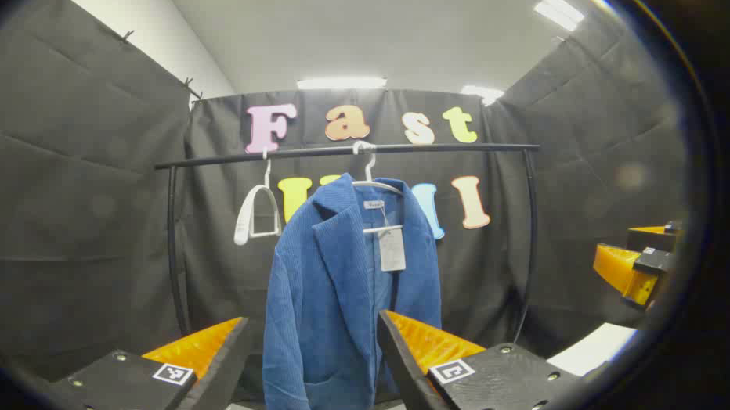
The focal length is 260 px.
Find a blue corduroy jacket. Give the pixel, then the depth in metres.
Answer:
[332, 296], 0.386 metres

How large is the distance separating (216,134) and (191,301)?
40.30 inches

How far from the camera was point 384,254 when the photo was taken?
1.730ft

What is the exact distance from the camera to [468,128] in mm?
1225

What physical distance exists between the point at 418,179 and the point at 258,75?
2608 millimetres

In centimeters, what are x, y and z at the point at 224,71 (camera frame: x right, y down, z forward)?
(-162.2, -184.0, 226.5)

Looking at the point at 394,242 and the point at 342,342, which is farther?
the point at 394,242

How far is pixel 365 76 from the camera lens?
2.75 metres

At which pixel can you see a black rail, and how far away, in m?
(348, 150), 0.503 m

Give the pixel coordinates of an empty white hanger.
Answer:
[255,213]

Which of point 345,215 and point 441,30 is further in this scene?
point 441,30

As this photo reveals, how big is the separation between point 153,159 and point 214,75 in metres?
1.85

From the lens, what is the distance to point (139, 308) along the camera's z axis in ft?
2.08

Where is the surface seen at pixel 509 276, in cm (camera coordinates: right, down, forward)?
(74.3, 41.1, 108.2)

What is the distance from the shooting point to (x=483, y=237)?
114.7 centimetres

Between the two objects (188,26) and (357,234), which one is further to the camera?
(188,26)

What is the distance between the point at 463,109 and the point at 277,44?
6.874 feet

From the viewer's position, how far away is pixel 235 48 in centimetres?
192.3

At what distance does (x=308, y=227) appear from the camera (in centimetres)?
37.5

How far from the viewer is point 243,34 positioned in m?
1.74
